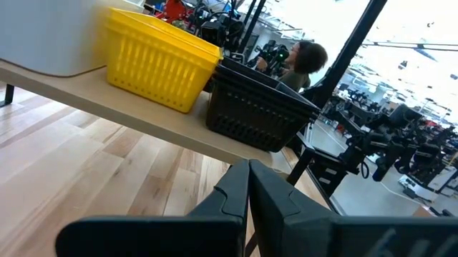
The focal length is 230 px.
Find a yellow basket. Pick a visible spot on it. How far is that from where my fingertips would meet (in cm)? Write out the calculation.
Where the fingertips would meet: at (251, 170), depth ≈ 11.0 cm
Yellow basket: at (162, 61), depth ≈ 23.5 cm
Forward = object depth − fingertip depth = 23.5 − 11.0 = 12.5 cm
Right of the fingertips ≈ -7.9 cm
Down from the fingertips ≈ -9.0 cm
Total distance = √(forward² + right² + down²) = √(12.5² + (-7.9)² + (-9.0)²) = 17.3 cm
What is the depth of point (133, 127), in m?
0.218
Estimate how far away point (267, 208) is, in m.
0.073
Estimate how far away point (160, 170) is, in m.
0.405
